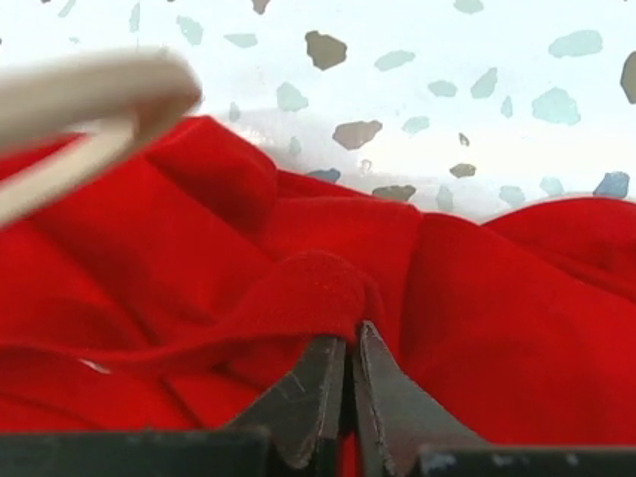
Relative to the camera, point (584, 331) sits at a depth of 20 centimeters.
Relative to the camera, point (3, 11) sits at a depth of 28 centimeters.
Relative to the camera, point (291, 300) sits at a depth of 15 centimeters.
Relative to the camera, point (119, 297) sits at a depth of 22 centimeters.
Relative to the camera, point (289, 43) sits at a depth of 26 centimeters.
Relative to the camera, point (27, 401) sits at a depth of 22 centimeters.
